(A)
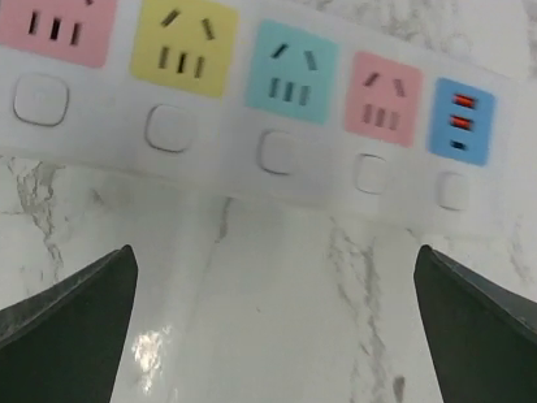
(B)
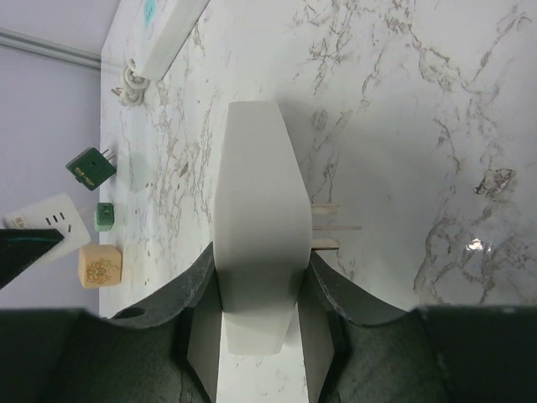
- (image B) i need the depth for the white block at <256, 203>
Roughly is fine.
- 10 centimetres.
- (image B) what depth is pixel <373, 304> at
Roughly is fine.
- 8 centimetres.
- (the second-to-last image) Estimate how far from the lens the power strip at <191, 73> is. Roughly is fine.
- 18 centimetres.
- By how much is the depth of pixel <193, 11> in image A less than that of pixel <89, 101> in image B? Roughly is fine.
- 60 centimetres.
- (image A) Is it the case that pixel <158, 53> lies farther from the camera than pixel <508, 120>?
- No.
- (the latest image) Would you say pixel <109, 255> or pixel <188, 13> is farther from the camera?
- Pixel <109, 255>.
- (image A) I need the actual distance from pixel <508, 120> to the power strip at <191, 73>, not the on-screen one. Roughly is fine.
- 15 centimetres.
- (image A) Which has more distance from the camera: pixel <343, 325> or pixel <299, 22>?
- Pixel <343, 325>.
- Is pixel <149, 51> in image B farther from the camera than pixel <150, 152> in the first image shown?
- Yes.
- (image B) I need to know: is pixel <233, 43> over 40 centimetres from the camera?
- No.
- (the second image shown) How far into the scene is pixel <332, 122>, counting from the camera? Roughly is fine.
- 18 centimetres.
